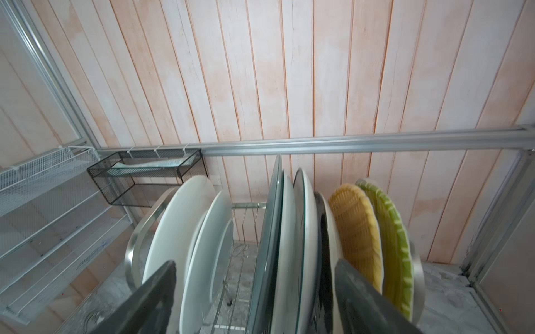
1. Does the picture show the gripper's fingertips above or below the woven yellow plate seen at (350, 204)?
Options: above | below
below
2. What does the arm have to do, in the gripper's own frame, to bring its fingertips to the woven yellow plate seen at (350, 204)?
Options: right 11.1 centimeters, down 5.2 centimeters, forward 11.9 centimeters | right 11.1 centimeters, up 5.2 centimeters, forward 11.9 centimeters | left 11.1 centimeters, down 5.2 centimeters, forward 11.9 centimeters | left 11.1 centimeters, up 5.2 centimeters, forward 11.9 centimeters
right 11.1 centimeters, down 5.2 centimeters, forward 11.9 centimeters
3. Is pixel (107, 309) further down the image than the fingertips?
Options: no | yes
yes
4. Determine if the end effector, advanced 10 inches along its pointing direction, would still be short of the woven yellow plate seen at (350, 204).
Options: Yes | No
No
